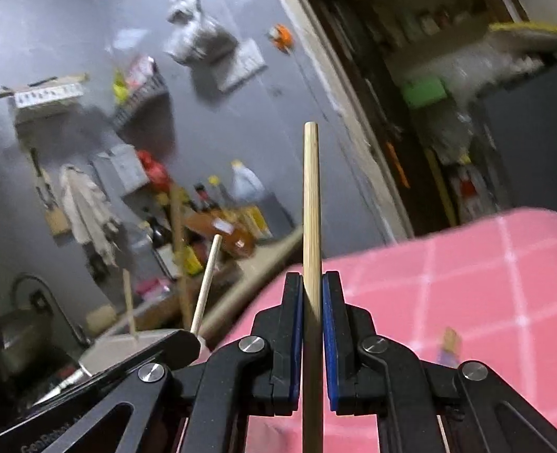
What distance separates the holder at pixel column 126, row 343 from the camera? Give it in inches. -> Close to 12.1 inches.
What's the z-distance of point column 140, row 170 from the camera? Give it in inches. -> Maybe 41.2 inches.
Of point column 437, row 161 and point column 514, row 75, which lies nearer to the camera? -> point column 514, row 75
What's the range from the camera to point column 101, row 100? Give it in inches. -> The depth is 40.6 inches.
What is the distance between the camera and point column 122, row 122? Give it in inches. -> Point column 122, row 122 sits about 40.4 inches away.
